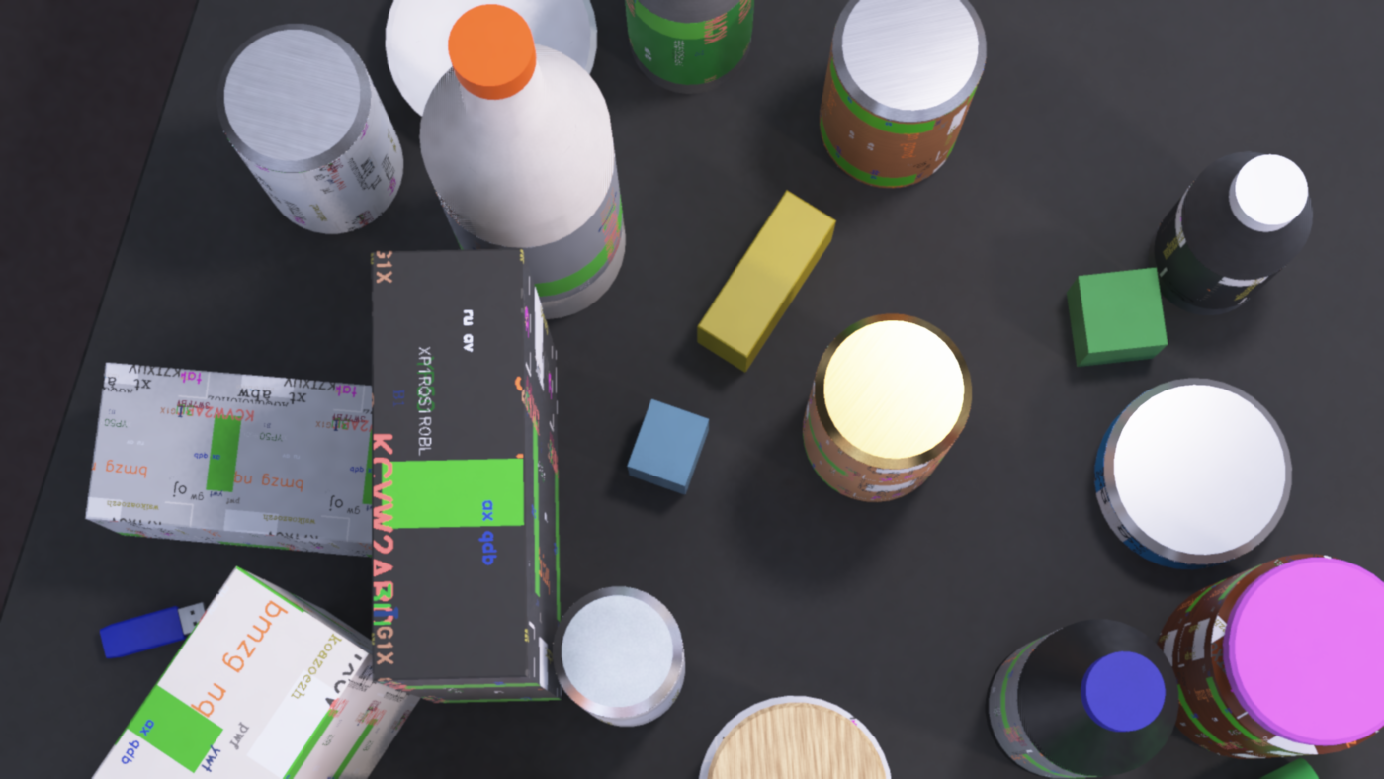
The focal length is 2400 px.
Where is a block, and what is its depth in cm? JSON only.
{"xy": [1116, 316], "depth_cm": 109.3}
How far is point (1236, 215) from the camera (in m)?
1.014
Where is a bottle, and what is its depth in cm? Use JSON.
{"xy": [526, 158], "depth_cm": 91.2}
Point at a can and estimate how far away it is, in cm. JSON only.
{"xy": [620, 655], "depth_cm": 97.0}
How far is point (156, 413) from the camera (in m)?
1.053
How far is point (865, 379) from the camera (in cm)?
100.1
